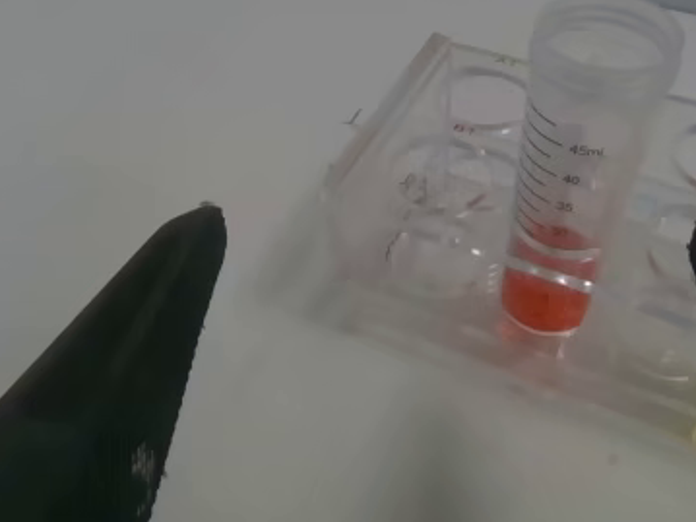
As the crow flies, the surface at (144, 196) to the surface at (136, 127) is 5 cm.
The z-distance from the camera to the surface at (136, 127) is 32 cm.
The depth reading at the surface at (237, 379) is 22 cm.
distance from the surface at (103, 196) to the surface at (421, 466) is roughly 19 cm
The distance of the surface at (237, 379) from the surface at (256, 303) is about 3 cm.
